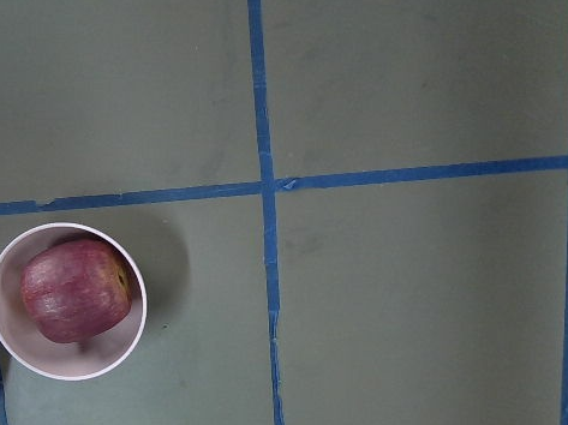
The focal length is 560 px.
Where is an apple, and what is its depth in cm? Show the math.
Position in the image: (73, 286)
Edge pixels: (28, 310), (125, 269)
Span in the image = sqrt((125 - 28)^2 + (310 - 269)^2) = 105 px
Physical span: about 7.6 cm
Distance from the camera = focal length * physical span / span in the image = 560 * 7.6 / 105 = 40.5 cm
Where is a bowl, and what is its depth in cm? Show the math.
Position in the image: (73, 361)
Edge pixels: (67, 223), (67, 379)
Span in the image = 379 - 223 = 156 px
Physical span: about 11.9 cm
Distance from the camera = focal length * physical span / span in the image = 560 * 11.9 / 156 = 42.7 cm
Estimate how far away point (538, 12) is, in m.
0.408
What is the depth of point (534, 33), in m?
0.411
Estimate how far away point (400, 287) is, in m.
0.450
